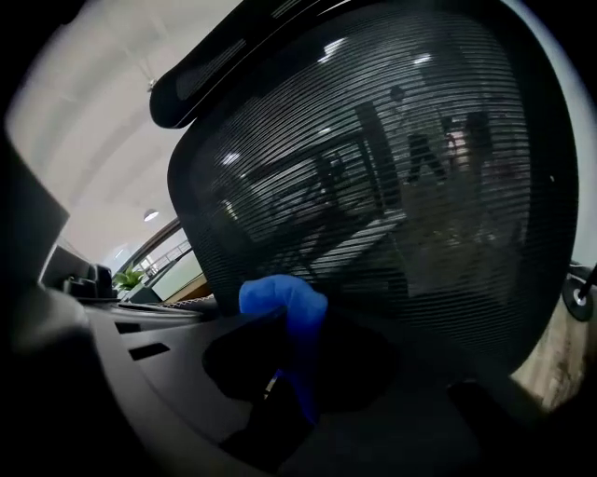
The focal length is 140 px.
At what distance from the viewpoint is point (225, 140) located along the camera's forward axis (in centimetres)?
13.4

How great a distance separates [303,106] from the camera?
9.4 cm

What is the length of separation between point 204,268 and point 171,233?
3.031ft

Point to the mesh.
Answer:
(401,187)

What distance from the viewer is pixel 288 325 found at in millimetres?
93

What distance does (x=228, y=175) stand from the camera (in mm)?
142

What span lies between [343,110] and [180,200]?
0.856 feet

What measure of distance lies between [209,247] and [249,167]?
127mm

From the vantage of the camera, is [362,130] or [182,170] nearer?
[362,130]

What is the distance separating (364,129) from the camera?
86mm

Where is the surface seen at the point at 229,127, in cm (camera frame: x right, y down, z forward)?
(-8.4, -12.6, 12.7)

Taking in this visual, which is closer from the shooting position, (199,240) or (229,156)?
(229,156)

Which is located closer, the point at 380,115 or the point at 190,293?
the point at 380,115

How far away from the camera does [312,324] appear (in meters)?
0.089

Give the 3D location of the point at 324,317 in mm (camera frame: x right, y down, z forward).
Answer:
(15, 56, 89)

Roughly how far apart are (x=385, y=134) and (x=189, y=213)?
26.2 centimetres

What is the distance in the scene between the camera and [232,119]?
124 mm

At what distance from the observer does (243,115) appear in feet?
0.385
